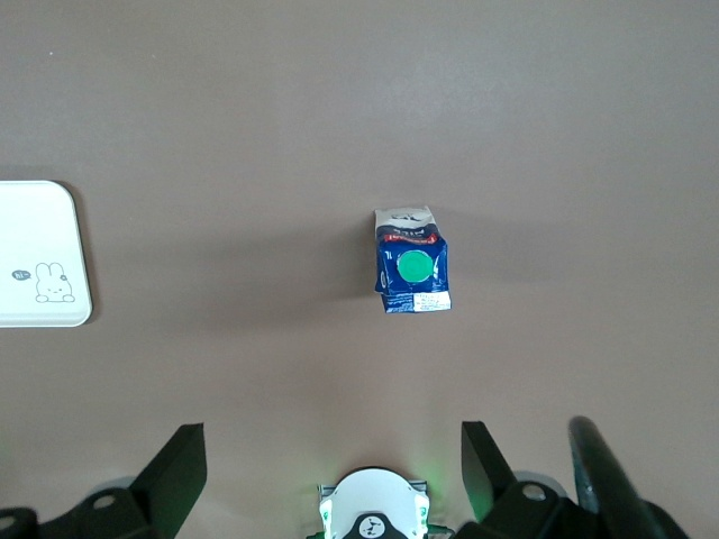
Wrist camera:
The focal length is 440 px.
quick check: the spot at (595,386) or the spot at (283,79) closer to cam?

the spot at (283,79)

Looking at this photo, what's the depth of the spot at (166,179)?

~0.612 meters

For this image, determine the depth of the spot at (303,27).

~0.556 meters

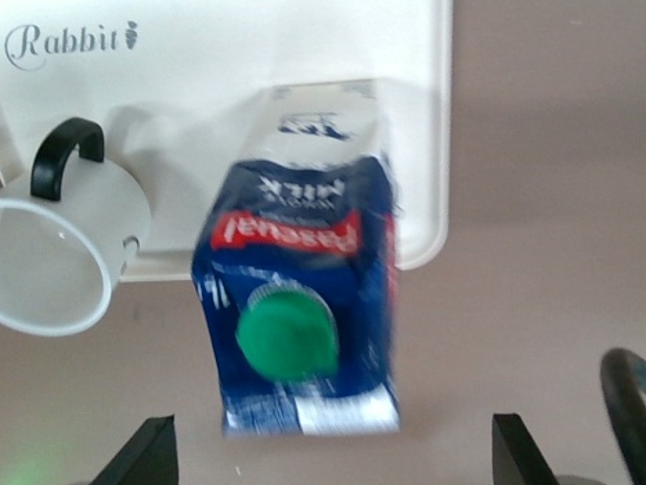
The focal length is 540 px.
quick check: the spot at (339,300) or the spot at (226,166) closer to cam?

the spot at (339,300)

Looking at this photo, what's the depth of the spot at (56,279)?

~0.366 meters

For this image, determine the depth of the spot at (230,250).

~0.190 meters

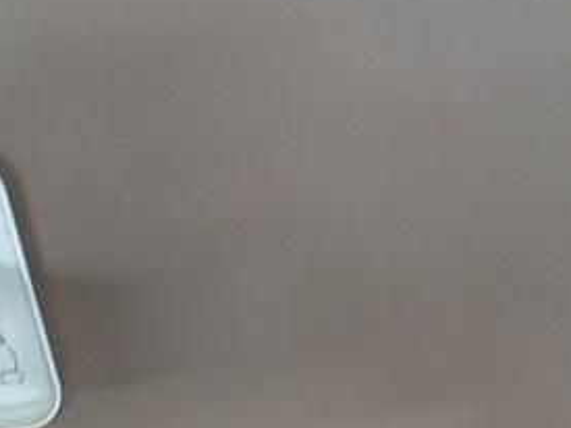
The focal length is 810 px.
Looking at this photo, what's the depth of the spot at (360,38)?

~0.522 meters

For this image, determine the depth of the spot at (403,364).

~0.599 meters

